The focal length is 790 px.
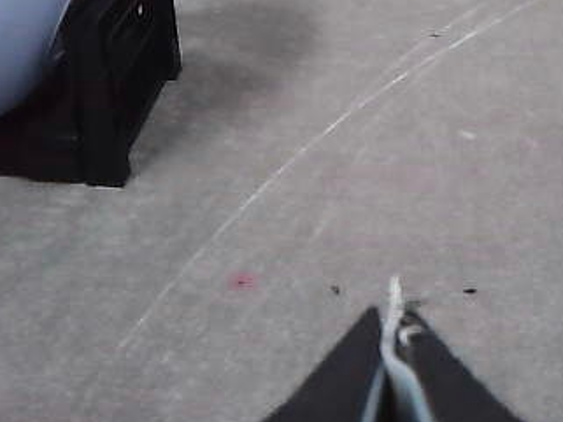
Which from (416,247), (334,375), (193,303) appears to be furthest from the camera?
(416,247)

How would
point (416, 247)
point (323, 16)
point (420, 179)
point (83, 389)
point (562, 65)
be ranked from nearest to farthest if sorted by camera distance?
1. point (83, 389)
2. point (416, 247)
3. point (420, 179)
4. point (562, 65)
5. point (323, 16)

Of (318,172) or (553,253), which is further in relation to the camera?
(318,172)

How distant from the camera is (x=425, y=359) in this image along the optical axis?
0.107 m

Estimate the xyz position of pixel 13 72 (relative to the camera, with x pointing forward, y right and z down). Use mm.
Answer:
(321, -102, -54)

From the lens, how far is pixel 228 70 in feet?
1.500

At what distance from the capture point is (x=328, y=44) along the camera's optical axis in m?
0.484

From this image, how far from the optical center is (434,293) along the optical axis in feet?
1.002

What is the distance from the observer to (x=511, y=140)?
393 mm

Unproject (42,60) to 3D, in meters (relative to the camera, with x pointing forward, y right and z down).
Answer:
(0.329, -0.093, -0.060)

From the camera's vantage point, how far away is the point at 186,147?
0.393 metres

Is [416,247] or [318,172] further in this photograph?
[318,172]

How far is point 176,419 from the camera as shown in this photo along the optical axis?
26.3 cm

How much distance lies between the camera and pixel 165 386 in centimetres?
27.4

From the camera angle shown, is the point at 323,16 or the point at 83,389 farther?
the point at 323,16

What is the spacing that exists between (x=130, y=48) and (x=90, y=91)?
0.142ft

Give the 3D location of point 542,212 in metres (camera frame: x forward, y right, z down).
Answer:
(0.344, 0.117, 0.001)

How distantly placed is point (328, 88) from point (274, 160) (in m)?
0.079

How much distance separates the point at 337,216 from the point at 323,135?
67 millimetres

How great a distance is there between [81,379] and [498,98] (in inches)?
10.47

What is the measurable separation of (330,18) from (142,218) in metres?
0.230

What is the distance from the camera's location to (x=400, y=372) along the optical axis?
0.347ft

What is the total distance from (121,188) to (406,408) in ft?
0.923
